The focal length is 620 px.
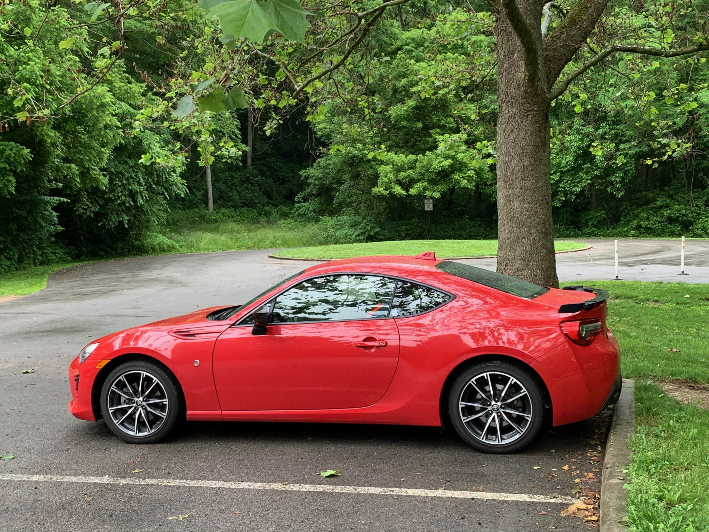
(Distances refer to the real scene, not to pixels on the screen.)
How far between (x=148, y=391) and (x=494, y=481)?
9.11 feet

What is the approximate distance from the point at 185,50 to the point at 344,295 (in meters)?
6.80

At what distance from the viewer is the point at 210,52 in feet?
30.1

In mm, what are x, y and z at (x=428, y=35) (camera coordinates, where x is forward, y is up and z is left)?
(16219, 6006, -1928)

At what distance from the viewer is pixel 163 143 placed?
31.2 m

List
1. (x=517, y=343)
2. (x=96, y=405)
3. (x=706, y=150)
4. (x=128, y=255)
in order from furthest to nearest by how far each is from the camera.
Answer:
(x=706, y=150)
(x=128, y=255)
(x=96, y=405)
(x=517, y=343)

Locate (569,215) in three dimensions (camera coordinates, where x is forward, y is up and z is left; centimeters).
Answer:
(4334, 350, -1499)

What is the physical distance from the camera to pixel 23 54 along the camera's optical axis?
17.6 m

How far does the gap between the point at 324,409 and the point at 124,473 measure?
148 centimetres

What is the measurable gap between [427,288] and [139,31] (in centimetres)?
3610

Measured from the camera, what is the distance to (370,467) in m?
4.35

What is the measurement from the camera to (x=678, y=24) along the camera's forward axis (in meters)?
18.5

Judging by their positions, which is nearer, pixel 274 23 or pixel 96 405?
pixel 274 23

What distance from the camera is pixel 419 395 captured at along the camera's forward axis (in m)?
4.55

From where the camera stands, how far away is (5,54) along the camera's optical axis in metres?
17.3

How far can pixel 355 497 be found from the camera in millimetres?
3859

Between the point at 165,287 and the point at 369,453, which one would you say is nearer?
the point at 369,453

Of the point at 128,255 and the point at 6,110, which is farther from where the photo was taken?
the point at 128,255

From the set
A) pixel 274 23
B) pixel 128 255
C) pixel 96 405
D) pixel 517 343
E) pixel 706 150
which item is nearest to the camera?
pixel 274 23

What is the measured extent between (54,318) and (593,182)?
1431 inches

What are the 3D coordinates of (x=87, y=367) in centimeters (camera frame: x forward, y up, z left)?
(511, -83, 220)

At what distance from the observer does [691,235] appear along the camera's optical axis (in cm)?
3753

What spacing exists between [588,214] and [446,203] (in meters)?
9.82
